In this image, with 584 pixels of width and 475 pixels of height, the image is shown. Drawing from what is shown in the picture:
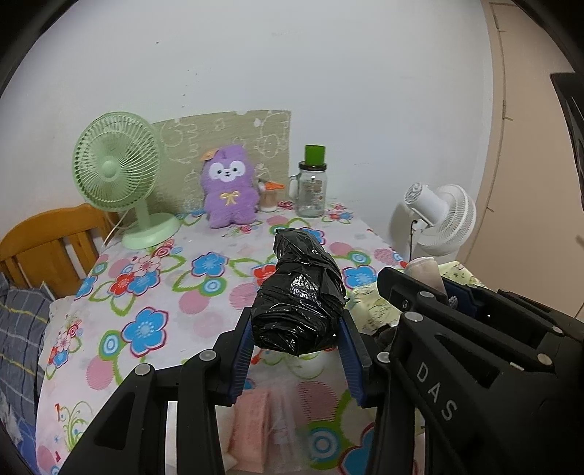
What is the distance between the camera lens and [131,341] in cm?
24.9

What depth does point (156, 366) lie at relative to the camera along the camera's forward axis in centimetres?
22.5

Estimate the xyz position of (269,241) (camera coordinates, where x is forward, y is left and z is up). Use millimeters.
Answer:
(485, 54, 30)

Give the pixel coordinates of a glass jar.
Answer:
[312,190]

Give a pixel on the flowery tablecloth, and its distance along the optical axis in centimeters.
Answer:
[164,292], 34.1 centimeters

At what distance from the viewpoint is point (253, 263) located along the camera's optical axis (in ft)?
1.371

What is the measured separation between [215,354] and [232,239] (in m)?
0.439

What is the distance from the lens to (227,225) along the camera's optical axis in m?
0.541

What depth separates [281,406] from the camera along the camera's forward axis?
0.626ft

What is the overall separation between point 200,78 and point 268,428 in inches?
28.49

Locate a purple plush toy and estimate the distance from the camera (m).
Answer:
(228, 190), 0.510 m

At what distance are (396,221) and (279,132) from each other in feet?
1.974

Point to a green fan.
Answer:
[116, 171]

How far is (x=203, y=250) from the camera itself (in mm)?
450

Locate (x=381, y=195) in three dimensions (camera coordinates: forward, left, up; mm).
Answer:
(789, -331, 228)

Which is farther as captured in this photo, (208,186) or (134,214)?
(134,214)

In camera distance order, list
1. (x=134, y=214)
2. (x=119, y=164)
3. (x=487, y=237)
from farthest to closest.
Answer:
(x=487, y=237), (x=134, y=214), (x=119, y=164)

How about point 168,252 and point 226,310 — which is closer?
point 226,310

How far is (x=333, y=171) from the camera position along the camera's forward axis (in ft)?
2.258

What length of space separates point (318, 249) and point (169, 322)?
280mm

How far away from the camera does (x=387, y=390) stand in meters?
0.056
